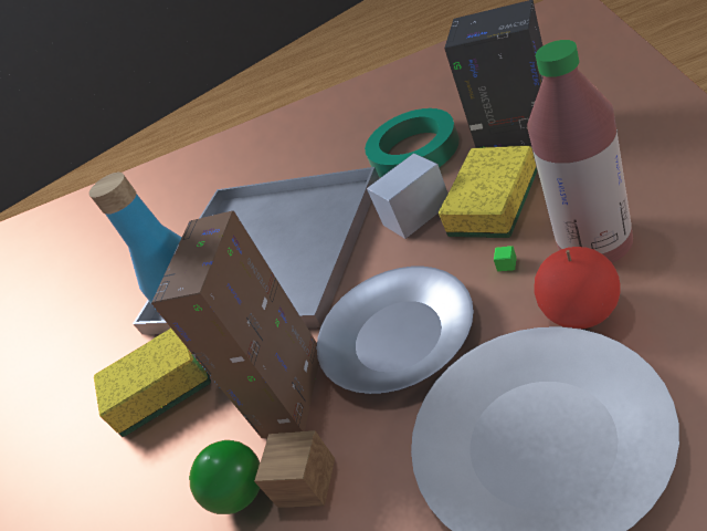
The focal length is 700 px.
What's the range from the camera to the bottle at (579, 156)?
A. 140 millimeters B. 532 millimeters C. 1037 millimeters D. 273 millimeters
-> B. 532 millimeters
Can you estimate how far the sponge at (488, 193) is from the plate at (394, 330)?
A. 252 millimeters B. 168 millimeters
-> B. 168 millimeters
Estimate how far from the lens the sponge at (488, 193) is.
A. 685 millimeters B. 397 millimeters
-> A. 685 millimeters
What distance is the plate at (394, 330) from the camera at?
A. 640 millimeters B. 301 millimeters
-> A. 640 millimeters
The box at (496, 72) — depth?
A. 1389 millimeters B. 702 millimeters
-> B. 702 millimeters
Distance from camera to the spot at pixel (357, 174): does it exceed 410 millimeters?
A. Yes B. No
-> A. Yes
